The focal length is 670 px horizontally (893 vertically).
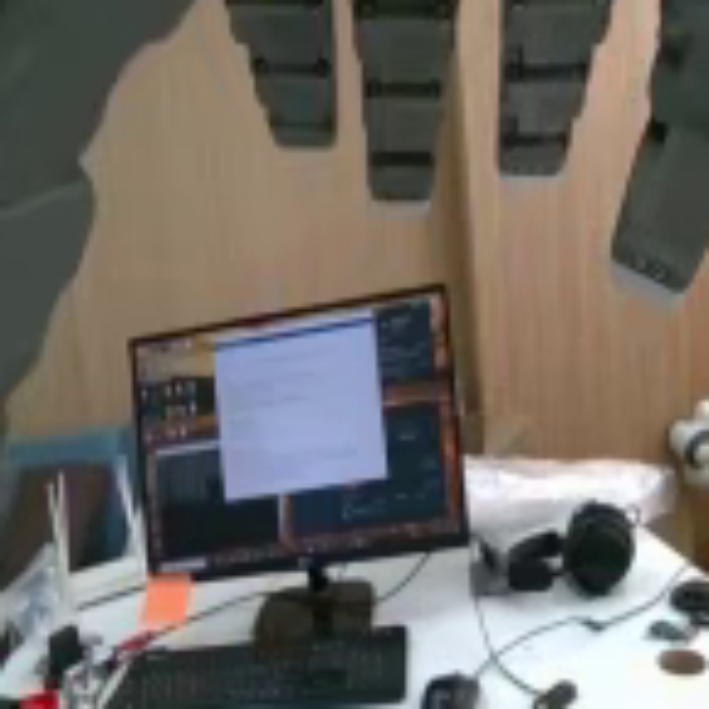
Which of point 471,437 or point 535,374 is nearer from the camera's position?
point 471,437

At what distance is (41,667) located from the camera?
1086mm

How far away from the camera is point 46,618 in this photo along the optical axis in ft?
3.736

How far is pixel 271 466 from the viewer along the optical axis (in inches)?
43.19

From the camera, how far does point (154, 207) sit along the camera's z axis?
9.125 feet

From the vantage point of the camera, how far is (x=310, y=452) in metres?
1.091

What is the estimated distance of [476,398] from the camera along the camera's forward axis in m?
2.718

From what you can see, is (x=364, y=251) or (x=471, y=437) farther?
(x=364, y=251)

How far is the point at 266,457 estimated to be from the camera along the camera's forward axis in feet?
3.606

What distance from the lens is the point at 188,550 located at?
110.6 cm

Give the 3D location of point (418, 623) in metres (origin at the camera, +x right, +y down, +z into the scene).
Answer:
(0.101, 0.323, 1.047)

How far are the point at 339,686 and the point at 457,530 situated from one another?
10.93 inches

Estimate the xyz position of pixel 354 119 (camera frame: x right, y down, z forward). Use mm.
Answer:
(0, -720, 2794)

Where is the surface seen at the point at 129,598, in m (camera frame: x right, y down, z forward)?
(-0.446, 0.366, 1.309)

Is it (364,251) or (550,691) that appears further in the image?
(364,251)

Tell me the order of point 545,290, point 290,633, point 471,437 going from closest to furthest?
point 290,633 → point 471,437 → point 545,290

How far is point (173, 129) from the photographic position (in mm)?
2781

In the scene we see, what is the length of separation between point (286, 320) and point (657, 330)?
205.2cm

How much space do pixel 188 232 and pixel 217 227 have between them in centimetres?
12.1

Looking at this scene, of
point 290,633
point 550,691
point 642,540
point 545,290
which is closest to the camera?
point 550,691

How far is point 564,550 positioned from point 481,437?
1081 mm

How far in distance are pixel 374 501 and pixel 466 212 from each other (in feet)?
5.730

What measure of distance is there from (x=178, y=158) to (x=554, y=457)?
1.778 metres
